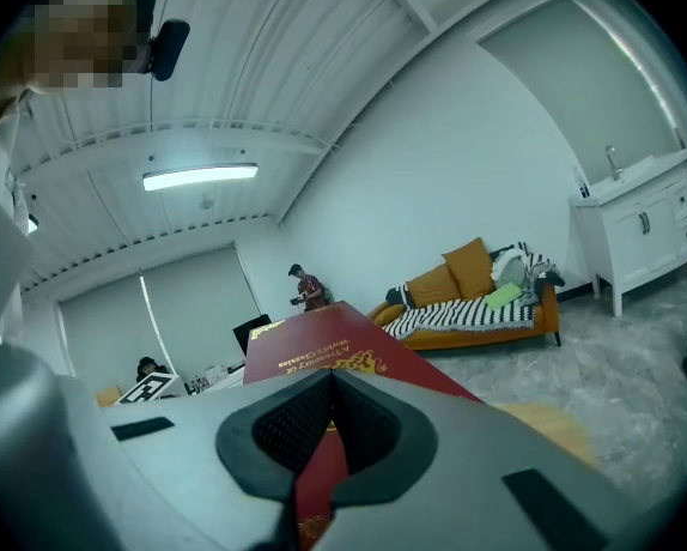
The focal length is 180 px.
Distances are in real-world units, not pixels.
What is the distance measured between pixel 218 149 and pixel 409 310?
289.9cm

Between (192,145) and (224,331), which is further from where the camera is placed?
(224,331)

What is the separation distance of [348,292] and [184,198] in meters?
2.914

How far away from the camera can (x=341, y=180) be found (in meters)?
2.450

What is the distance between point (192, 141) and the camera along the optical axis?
1.203m

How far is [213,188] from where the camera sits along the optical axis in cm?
220.1

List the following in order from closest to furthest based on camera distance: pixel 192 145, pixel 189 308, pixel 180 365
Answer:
pixel 192 145 → pixel 180 365 → pixel 189 308

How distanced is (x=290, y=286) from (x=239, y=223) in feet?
5.545

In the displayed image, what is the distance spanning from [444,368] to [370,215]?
6.182 ft

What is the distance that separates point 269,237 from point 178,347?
2718 millimetres

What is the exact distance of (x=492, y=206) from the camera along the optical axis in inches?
53.04

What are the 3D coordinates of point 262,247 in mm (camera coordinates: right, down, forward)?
(-1649, -587, 3515)

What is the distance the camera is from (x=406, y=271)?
6.974 ft

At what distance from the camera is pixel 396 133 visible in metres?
1.730

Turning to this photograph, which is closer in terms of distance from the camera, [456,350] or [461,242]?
[456,350]

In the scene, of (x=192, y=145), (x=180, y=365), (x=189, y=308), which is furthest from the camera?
(x=189, y=308)

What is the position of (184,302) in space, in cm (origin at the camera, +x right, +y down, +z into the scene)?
(-275.3, 45.3, 251.5)

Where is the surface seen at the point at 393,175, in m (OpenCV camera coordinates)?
(0.577, -1.147, 1.932)

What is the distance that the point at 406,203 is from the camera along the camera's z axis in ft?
6.303

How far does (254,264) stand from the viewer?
10.921 ft

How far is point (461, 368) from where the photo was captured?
1.182 meters

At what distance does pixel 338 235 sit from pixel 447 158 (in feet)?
5.774
